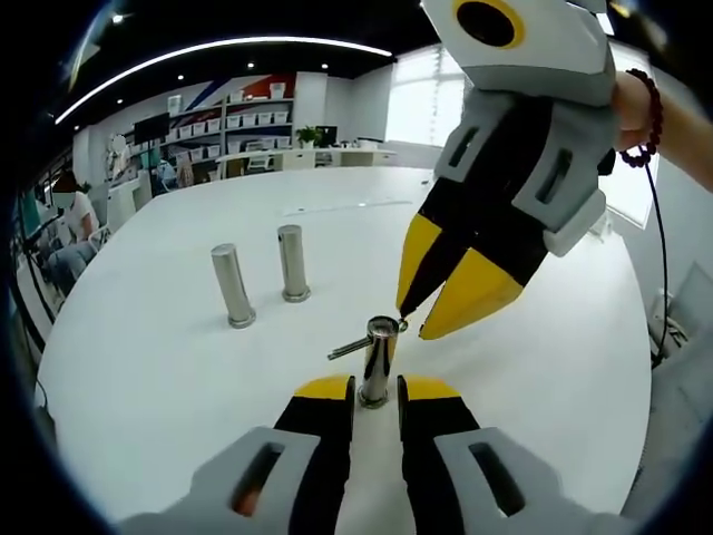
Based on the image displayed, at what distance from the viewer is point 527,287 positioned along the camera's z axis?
9.92 inches

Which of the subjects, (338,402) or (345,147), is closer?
(338,402)

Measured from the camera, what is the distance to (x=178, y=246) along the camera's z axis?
0.882ft

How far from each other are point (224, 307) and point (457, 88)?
11.652 feet

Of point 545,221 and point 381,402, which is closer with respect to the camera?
point 545,221

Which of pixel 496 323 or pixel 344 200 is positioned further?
pixel 344 200

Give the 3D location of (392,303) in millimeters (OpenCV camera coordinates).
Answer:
(19, 29, 210)

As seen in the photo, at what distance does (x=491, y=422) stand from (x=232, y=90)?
225.52 inches

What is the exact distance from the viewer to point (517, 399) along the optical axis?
0.408 feet

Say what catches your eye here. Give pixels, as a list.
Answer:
- cotter pin (351, 349)

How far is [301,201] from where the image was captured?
0.473m

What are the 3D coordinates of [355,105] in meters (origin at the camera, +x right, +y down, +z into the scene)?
(-0.371, -3.856, 4.493)

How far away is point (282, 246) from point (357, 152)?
3.618 m

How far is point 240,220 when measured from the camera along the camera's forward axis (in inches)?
14.37

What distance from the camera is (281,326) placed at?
0.173 metres

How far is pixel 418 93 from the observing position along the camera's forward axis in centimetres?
294.3

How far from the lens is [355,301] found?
0.208 metres

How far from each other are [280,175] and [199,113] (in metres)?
4.854
